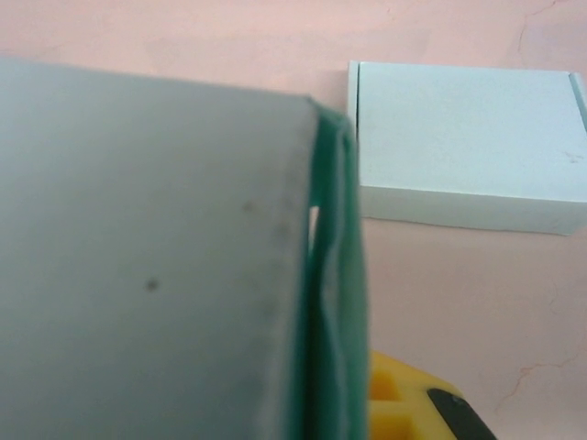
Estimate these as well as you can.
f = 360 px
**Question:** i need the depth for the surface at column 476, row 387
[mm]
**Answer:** Maybe 199 millimetres.

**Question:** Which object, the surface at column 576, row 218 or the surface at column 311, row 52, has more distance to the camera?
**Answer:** The farther one is the surface at column 311, row 52.

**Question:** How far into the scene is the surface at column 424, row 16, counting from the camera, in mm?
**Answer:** It's roughly 332 millimetres from the lens.

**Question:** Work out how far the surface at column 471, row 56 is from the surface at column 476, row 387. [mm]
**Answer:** I'd say 265 millimetres.

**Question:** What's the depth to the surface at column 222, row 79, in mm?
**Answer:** Estimated at 305 millimetres.

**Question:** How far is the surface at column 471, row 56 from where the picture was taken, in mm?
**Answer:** It's 309 millimetres away.

